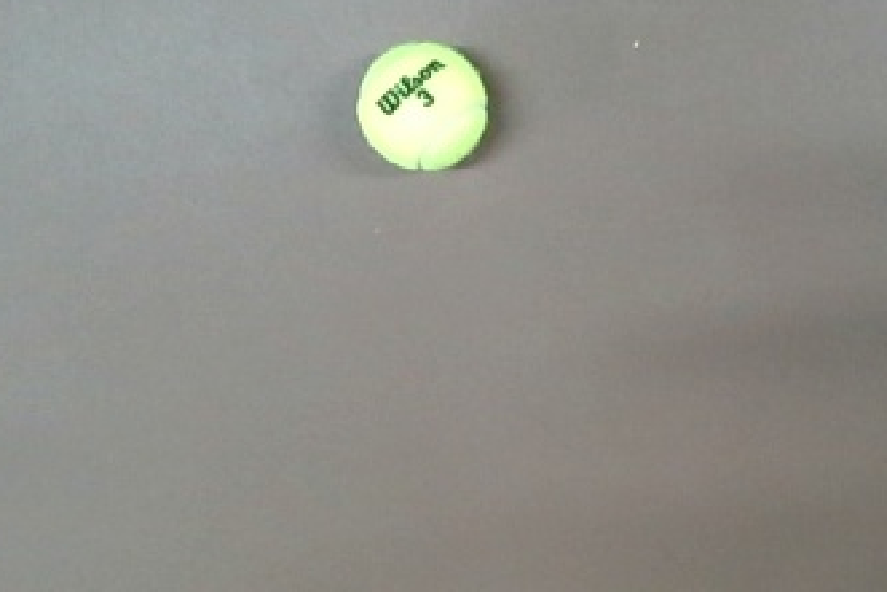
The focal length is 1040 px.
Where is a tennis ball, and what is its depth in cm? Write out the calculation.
Position in the image: (424, 97)
Edge pixels: (357, 107), (486, 107)
Size in pixels = 486 - 357 = 129 px
True size ~ 6.7 cm
Distance from the camera = focal length * true size / size in pixels = 1040 * 6.7 / 129 = 54.0 cm
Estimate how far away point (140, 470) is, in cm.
63.5
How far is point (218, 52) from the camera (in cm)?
58.6
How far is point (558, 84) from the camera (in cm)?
59.1
